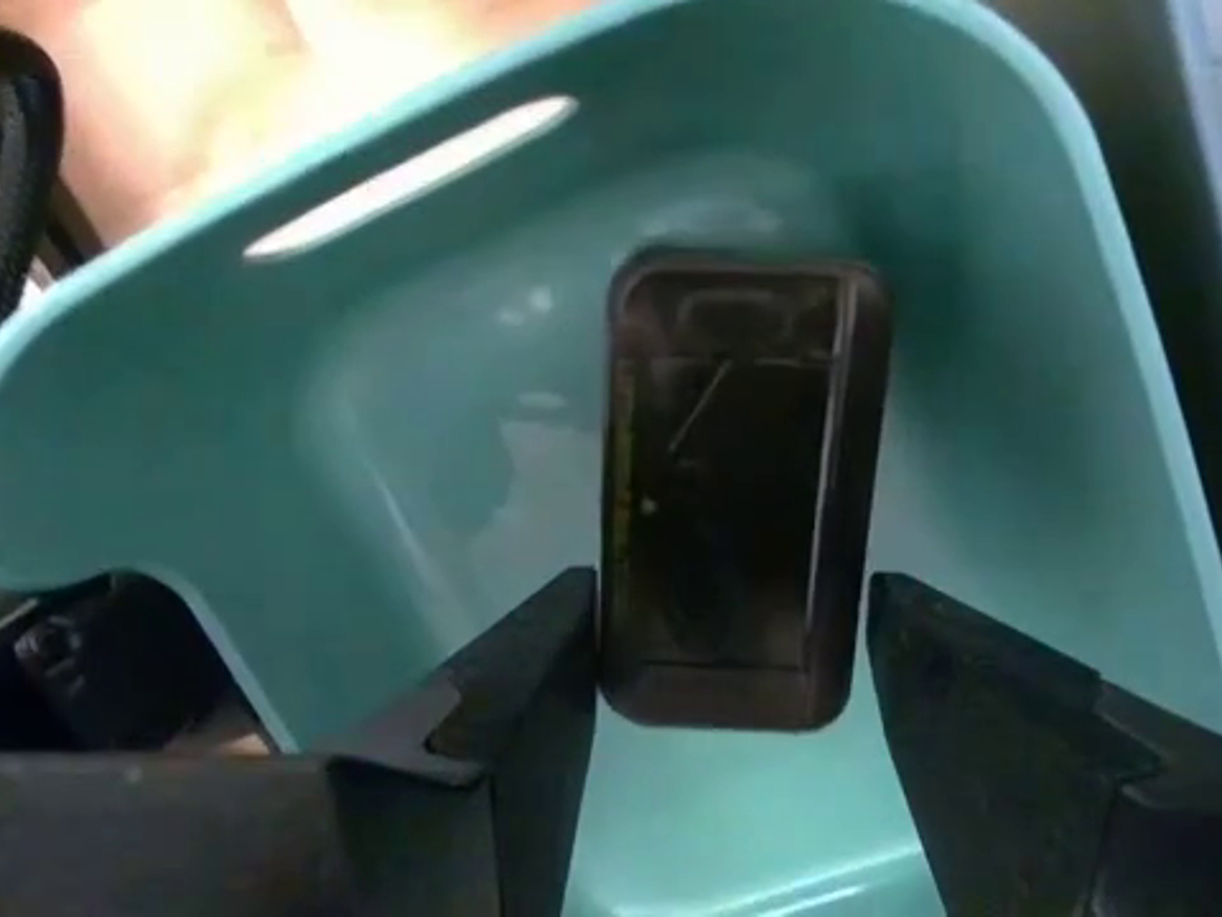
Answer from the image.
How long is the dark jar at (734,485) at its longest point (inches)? 2.2 inches
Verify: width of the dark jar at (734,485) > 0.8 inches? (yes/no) Yes
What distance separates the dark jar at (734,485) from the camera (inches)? 3.8 inches
